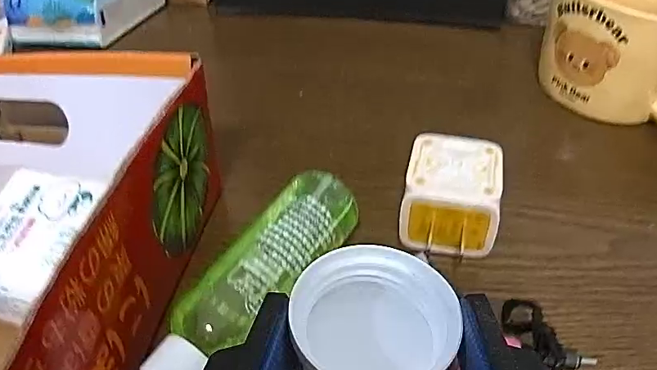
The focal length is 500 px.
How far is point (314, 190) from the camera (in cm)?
19.6
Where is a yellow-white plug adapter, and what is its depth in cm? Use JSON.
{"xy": [452, 195], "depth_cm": 19.3}
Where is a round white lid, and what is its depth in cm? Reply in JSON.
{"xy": [376, 325], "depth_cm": 10.8}
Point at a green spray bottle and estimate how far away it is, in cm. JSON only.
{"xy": [269, 258], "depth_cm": 17.1}
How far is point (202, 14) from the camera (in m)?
0.425
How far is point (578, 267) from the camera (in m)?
0.205
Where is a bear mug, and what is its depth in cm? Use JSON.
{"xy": [623, 60], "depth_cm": 26.8}
